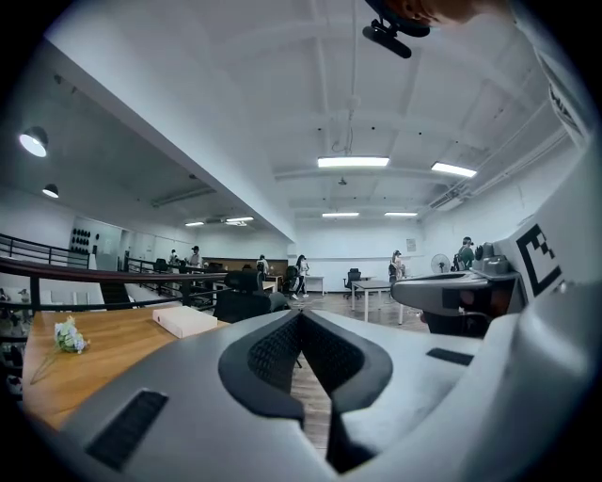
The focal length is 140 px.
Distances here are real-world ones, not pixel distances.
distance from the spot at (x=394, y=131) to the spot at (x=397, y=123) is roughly 0.18 m
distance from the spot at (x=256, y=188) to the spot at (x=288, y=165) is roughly 1.17 m
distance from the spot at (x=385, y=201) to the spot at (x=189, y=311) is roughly 5.61 m
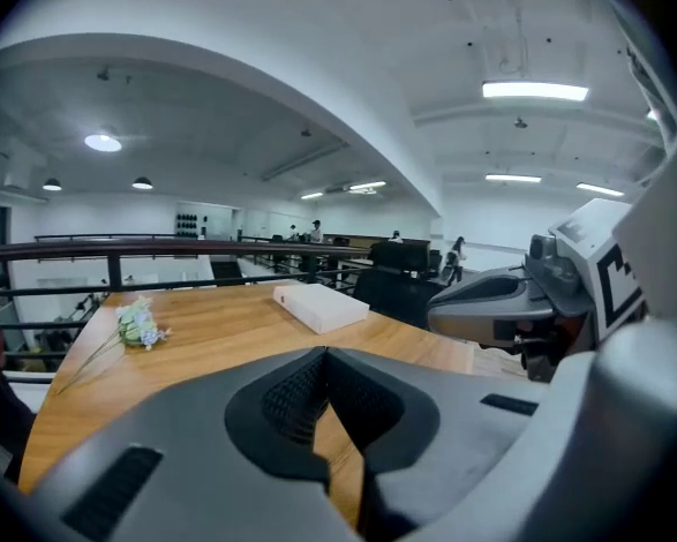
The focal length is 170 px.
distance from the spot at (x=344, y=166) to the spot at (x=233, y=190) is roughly 3.36 m
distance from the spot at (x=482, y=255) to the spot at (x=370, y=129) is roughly 3.96 m
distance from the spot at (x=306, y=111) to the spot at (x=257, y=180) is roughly 4.71 m
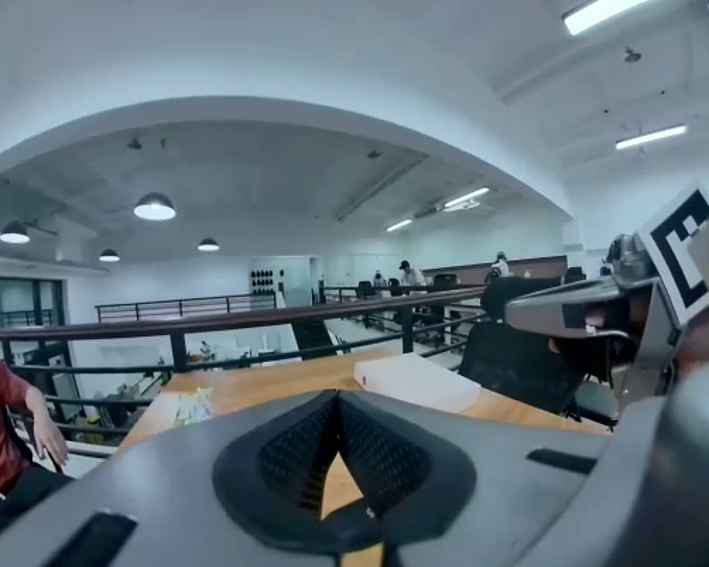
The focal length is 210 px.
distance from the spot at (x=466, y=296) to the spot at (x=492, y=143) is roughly 1.63 m
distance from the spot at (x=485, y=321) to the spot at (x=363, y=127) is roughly 1.38 m
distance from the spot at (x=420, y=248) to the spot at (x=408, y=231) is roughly 0.54 m
